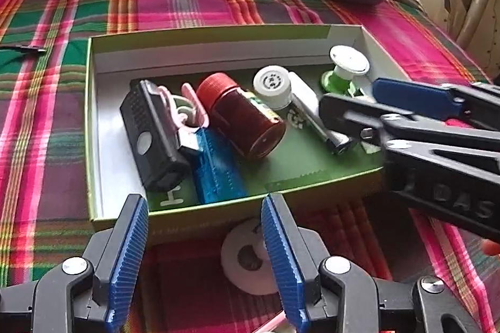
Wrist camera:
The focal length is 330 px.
**Question:** Let me know the length of the red jar. [inches]
**Answer:** 2.4

**Question:** For a 0.51 inches opening, is the red jar narrow enough?
**Answer:** No

**Question:** Estimate the real-world distance between the red jar at (249, 124) and the green-rimmed box at (296, 160). [inches]
**Answer:** 1.8

